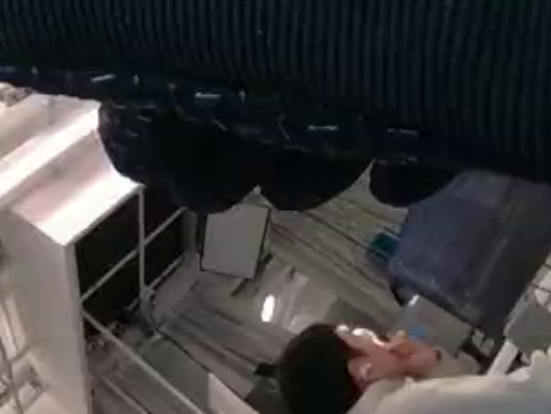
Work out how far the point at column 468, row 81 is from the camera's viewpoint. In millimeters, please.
63mm

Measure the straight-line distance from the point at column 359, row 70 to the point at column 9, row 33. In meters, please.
0.039m

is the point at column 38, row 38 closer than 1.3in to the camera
no

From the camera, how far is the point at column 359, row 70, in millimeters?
66mm

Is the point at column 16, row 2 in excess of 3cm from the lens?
yes

